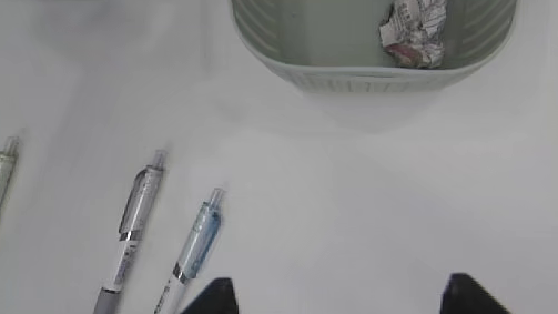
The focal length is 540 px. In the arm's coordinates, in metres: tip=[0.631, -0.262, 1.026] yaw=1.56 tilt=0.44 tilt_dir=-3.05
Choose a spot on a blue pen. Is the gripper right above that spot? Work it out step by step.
Blue pen: at (206, 225)
Spot straight below the gripper: (347, 218)
Offset right in the picture ≈ -0.092 m
Offset up in the picture ≈ -0.003 m
Picture right, in the arm's axes = (cos(yaw), sin(yaw)) = (cos(1.56), sin(1.56)) = (0.011, 1.000)
Picture up, in the arm's axes = (-sin(yaw), cos(yaw)) = (-1.000, 0.011)
Move = offset right × picture right + offset up × picture up = -0.092 × (0.011, 1.000) + (-0.003) × (-1.000, 0.011) = (0.002, -0.092) m
New position = tip + move = (0.631, -0.262) + (0.002, -0.092) = (0.633, -0.354) m
Length of the move = √(0.002² + (-0.092)²) = 0.092 m
Lined up (within 0.02 m)? 0.092 ≥ 0.02, so no
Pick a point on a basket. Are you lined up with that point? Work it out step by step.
Basket: at (310, 10)
Spot straight below the gripper: (347, 218)
Offset right in the picture ≈ -0.026 m
Offset up in the picture ≈ 0.143 m
Picture right, in the arm's axes = (cos(yaw), sin(yaw)) = (cos(1.56), sin(1.56)) = (0.011, 1.000)
Picture up, in the arm's axes = (-sin(yaw), cos(yaw)) = (-1.000, 0.011)
Move = offset right × picture right + offset up × picture up = -0.026 × (0.011, 1.000) + 0.143 × (-1.000, 0.011) = (-0.143, -0.024) m
New position = tip + move = (0.631, -0.262) + (-0.143, -0.024) = (0.488, -0.286) m
Length of the move = √((-0.143)² + (-0.024)²) = 0.145 m
Lined up (within 0.02 m)? 0.145 ≥ 0.02, so no
